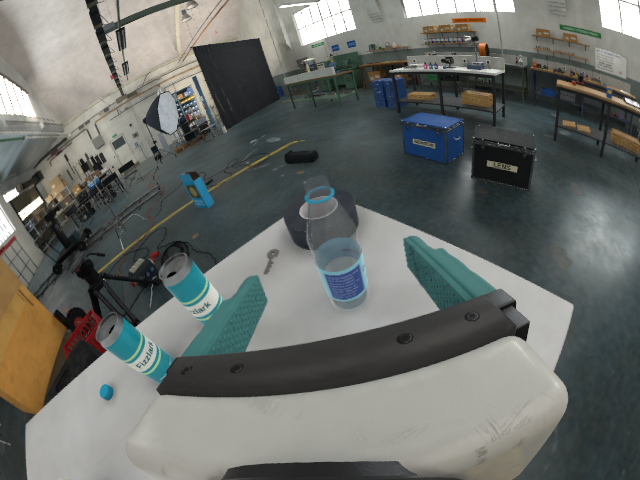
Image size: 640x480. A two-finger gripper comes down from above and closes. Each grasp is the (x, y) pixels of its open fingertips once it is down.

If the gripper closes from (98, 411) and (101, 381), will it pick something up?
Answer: No

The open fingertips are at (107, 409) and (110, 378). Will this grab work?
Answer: Yes

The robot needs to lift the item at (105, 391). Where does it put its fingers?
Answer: [[104, 404], [112, 382]]

